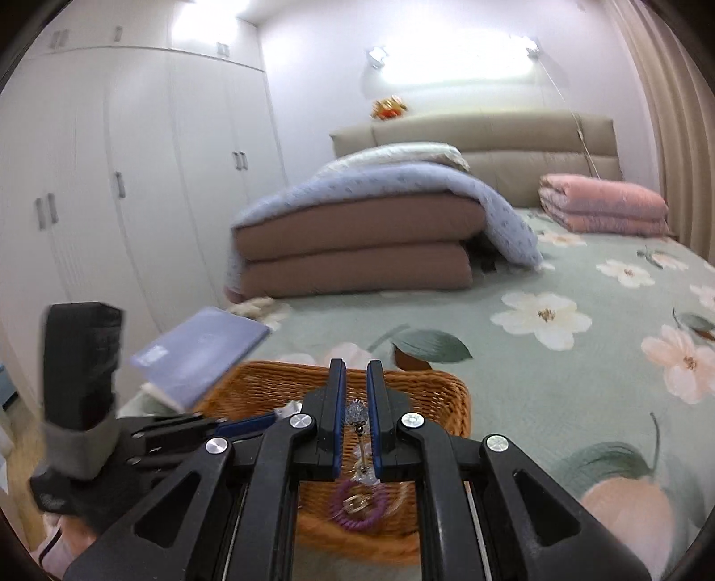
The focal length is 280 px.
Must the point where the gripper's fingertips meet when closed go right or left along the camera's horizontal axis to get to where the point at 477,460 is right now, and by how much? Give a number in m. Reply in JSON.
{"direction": "right", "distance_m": 0.034}

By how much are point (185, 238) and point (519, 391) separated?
144.4 centimetres

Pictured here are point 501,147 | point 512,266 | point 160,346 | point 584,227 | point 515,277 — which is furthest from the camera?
point 501,147

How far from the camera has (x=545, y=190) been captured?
105.7 cm

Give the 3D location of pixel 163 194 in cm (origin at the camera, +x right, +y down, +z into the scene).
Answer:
(-93.2, -49.7, 101.7)

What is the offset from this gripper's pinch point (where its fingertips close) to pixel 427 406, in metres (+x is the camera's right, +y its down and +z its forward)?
(0.072, 0.075, 0.129)

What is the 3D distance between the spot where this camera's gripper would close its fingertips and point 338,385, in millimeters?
31

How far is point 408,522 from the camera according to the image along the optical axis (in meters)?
0.165

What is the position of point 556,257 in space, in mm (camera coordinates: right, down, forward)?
(568, -114, 625)

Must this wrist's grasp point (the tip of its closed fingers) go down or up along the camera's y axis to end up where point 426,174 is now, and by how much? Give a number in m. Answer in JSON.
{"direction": "up", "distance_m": 0.293}

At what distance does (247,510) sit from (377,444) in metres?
0.042

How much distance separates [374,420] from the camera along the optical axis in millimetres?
82

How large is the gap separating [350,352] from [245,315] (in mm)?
276

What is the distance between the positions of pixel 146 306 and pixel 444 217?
1222 mm

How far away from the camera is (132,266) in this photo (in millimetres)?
899

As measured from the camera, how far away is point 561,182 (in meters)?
0.830

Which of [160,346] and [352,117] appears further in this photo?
[352,117]

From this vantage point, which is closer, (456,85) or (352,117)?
(456,85)

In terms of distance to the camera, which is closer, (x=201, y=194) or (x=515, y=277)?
(x=515, y=277)

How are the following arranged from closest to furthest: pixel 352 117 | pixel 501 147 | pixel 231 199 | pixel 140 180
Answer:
pixel 140 180, pixel 501 147, pixel 231 199, pixel 352 117

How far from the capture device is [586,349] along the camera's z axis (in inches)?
11.68

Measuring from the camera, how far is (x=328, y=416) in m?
0.081

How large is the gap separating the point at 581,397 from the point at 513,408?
0.095 m

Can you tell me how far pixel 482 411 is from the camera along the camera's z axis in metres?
0.270

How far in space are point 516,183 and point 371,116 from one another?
1.018 m

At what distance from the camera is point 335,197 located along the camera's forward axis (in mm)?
587

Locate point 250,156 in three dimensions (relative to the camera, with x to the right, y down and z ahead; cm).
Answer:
(-70.8, -94.8, 157.6)
